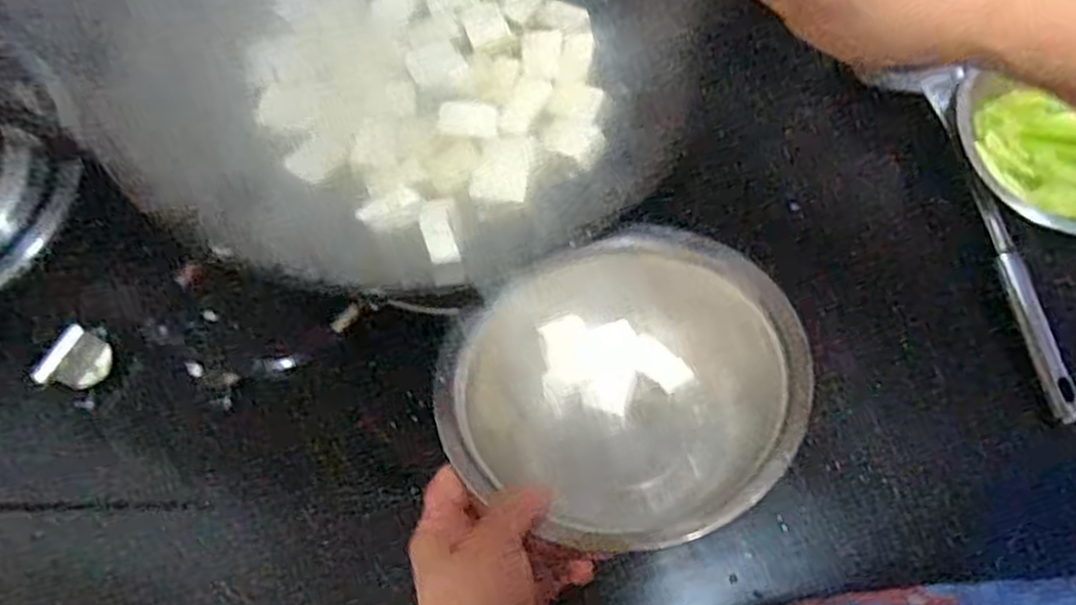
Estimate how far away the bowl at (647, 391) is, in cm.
45.0
